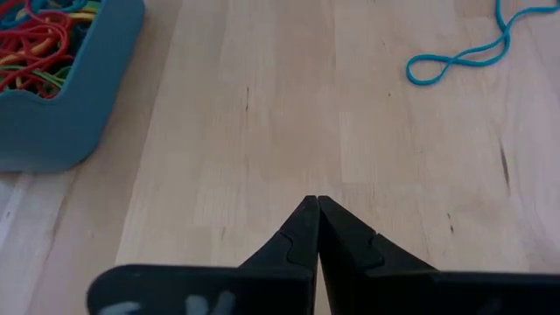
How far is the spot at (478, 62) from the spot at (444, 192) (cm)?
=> The distance is about 10.3 cm.
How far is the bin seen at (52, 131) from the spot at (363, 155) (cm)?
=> The distance is about 19.1 cm.
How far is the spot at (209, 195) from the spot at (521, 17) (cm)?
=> The distance is about 26.5 cm.
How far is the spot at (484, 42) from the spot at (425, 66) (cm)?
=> The distance is about 4.9 cm.
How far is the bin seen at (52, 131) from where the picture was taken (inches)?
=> Looks like 6.6 in.
